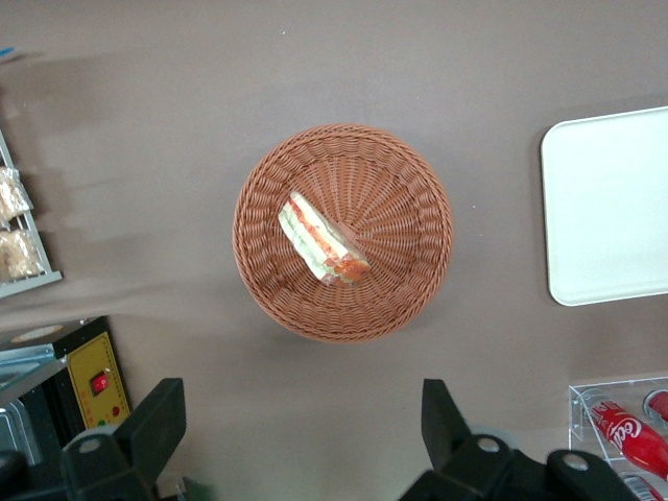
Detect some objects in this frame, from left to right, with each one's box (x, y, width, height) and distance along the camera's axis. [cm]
- gray wire rack: [0, 130, 63, 169]; 58.0 cm
- packaged bread: [0, 230, 44, 52]; 57.7 cm
- packaged bread: [0, 167, 31, 61]; 56.8 cm
- black and yellow machine: [0, 317, 132, 147]; 50.2 cm
- round wicker basket: [233, 124, 220, 218]; 56.4 cm
- wrapped sandwich: [279, 192, 92, 94]; 47.0 cm
- white tray: [542, 106, 126, 200]; 56.7 cm
- clear plastic bin: [569, 377, 99, 122]; 62.1 cm
- red cola bottle: [581, 388, 87, 93]; 51.5 cm

